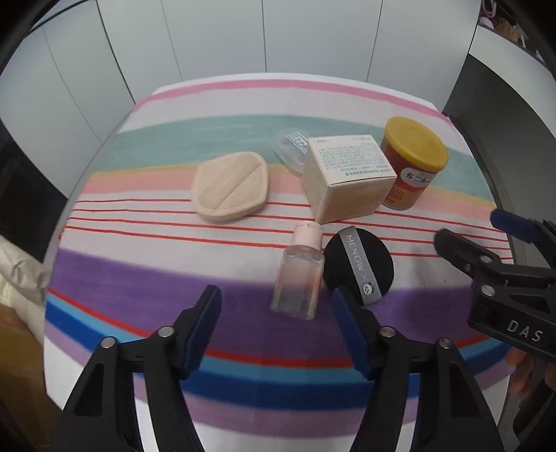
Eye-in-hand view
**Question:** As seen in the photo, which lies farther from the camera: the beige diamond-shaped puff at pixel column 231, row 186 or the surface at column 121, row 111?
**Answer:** The surface at column 121, row 111.

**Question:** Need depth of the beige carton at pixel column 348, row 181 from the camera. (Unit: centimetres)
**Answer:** 11.9 centimetres.

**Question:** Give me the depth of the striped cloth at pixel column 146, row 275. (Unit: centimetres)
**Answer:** 14.8 centimetres.

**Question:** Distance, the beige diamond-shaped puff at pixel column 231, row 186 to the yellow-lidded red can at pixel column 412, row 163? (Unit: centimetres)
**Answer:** 13.6 centimetres.

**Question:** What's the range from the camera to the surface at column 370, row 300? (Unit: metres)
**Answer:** 0.124 metres.

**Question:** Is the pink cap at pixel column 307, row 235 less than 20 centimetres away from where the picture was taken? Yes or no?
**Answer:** Yes.

